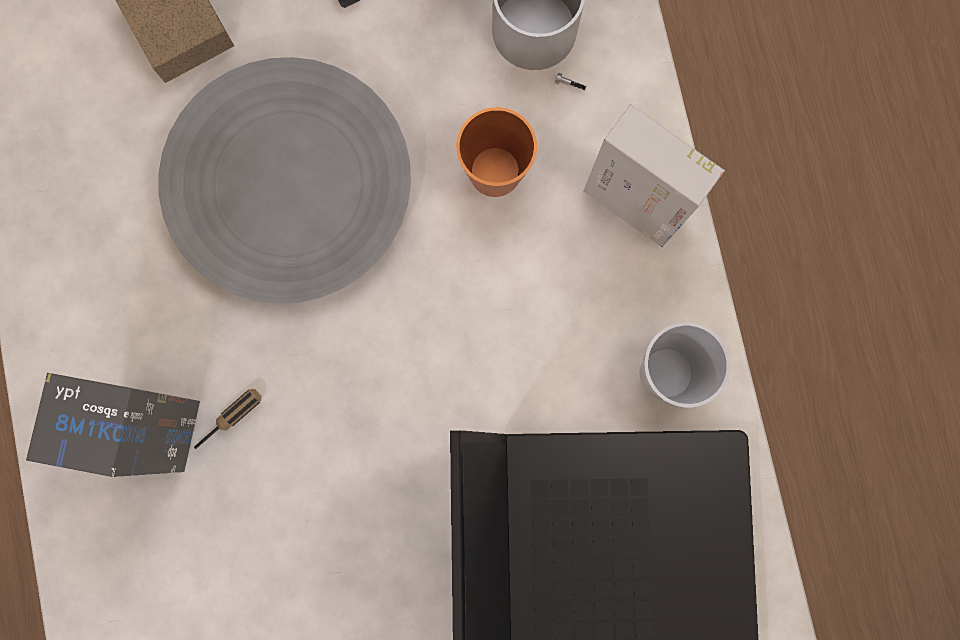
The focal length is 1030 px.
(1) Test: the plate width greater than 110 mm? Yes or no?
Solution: yes
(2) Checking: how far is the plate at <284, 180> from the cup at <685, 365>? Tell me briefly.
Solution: About 437 mm, straight-line.
